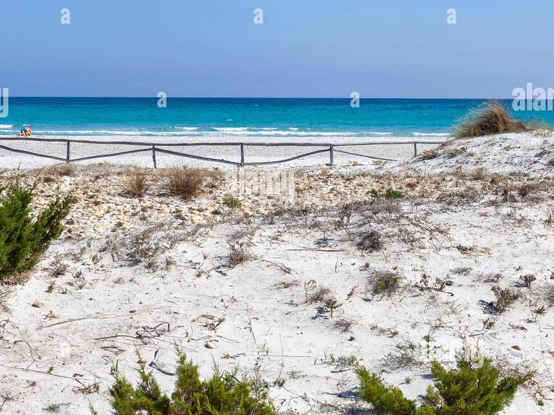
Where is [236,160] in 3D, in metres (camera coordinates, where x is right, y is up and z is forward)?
(-1.56, 1.82, 22.78)

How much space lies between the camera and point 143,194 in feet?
32.2

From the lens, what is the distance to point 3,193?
31.8ft

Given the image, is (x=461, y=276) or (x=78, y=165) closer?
(x=461, y=276)

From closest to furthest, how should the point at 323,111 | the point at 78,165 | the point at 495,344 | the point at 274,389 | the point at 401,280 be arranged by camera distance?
1. the point at 274,389
2. the point at 495,344
3. the point at 401,280
4. the point at 78,165
5. the point at 323,111

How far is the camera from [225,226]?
746 cm

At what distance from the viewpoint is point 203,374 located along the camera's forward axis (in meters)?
4.18

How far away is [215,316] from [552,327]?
2837 mm

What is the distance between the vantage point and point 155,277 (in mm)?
5842

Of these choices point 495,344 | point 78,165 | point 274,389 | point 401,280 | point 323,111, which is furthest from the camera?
point 323,111

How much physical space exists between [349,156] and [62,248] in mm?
18697

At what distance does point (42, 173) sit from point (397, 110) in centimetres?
6296

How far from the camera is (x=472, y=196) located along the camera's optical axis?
8511mm

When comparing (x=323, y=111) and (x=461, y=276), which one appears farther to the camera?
(x=323, y=111)

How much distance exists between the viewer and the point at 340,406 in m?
3.83

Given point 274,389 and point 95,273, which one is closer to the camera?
point 274,389

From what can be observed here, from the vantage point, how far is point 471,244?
675 centimetres

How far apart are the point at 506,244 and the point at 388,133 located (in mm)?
33892

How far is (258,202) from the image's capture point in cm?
955

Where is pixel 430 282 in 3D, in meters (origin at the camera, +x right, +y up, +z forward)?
(1.48, -0.73, 5.74)

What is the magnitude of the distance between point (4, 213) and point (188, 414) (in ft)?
8.98

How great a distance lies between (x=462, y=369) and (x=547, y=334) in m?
1.57

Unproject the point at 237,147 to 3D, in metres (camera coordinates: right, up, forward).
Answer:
(-1.89, 2.84, 28.05)
